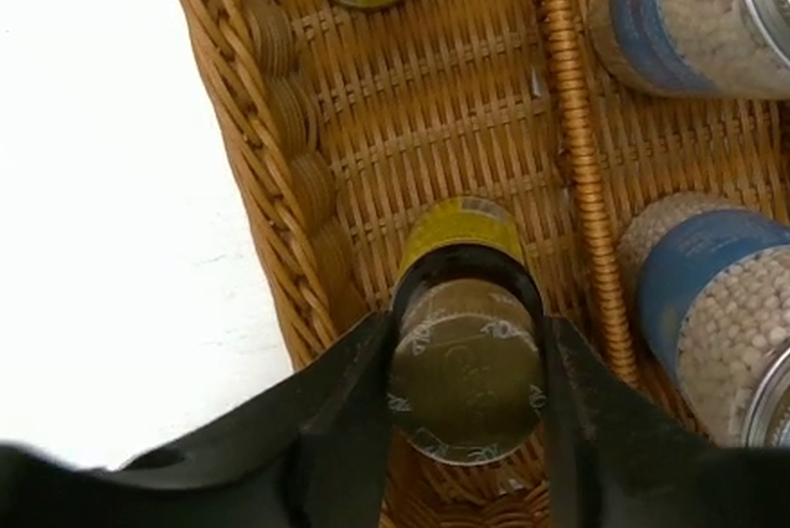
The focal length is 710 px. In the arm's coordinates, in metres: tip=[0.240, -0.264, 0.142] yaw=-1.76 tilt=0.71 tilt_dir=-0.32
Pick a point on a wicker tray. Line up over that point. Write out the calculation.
Wicker tray: at (360, 118)
Spot straight below the gripper: (468, 331)
Error right in the image ≈ -0.032 m
Error up in the image ≈ 0.044 m
Image right, in the arm's axes = (cos(yaw), sin(yaw)) = (cos(-1.76), sin(-1.76)) = (-0.188, -0.982)
Image up, in the arm's axes = (-sin(yaw), cos(yaw)) = (0.982, -0.188)
Move = error right · image right + error up · image up = -0.032 · (-0.188, -0.982) + 0.044 · (0.982, -0.188) = (0.049, 0.023) m
New position = tip + move = (0.240, -0.264) + (0.049, 0.023) = (0.289, -0.241) m
Distance to move = √(0.049² + 0.023²) = 0.054 m
Lined up to begin with (within 0.02 m)? 0.054 ≥ 0.02, so no
